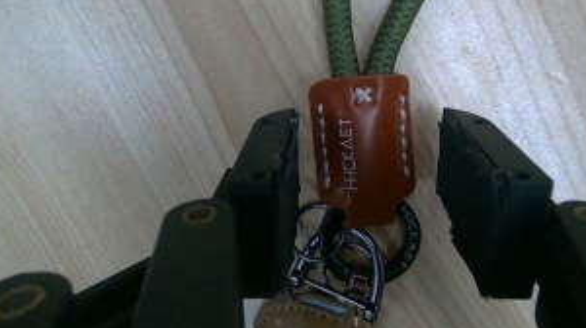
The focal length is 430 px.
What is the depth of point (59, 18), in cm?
11.6
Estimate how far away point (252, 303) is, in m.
0.124
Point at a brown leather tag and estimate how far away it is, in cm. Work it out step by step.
Location: (360, 123)
Endpoints: (357, 76), (371, 226)
Size in pixels = √((371 − 357)² + (226 − 76)²) = 151 px
True size ≈ 3.8 cm
Distance = focal length × true size ÷ size in pixels = 430 × 3.8 ÷ 151 = 10.8 cm
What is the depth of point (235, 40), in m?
0.115
